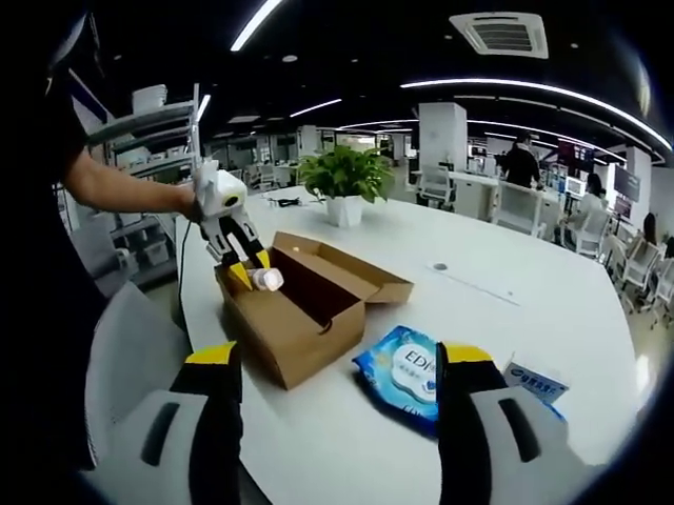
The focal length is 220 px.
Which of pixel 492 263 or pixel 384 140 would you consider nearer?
pixel 492 263

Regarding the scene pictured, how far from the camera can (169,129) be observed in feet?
7.688

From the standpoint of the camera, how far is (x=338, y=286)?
0.356 meters

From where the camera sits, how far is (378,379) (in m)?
0.250

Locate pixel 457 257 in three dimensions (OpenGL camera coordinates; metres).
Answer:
(0.363, -0.026, -0.608)

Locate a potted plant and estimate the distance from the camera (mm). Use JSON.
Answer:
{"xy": [347, 184], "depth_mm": 799}

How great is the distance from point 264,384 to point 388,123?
262.55 inches

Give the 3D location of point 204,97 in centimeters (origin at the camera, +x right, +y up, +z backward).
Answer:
(-261.1, 296.3, -299.5)

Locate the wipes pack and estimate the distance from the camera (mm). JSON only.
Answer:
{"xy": [416, 374], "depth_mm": 246}

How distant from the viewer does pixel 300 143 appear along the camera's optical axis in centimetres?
589.5

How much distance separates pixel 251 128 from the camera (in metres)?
5.525

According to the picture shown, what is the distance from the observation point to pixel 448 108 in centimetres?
426.8

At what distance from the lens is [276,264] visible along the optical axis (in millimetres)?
518

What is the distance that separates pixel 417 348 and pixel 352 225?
660mm

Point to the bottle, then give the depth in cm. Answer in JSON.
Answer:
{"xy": [265, 280], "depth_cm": 29.3}

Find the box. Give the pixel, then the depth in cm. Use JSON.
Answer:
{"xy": [305, 310], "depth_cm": 43.5}

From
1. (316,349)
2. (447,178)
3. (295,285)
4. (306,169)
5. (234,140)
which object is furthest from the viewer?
(234,140)

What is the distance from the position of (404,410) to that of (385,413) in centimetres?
3.7

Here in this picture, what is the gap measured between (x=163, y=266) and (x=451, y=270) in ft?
8.610

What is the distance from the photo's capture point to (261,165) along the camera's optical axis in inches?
228.37

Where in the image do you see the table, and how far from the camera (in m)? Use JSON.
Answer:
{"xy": [507, 315], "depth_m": 0.358}

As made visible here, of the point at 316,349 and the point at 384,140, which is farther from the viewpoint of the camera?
the point at 384,140
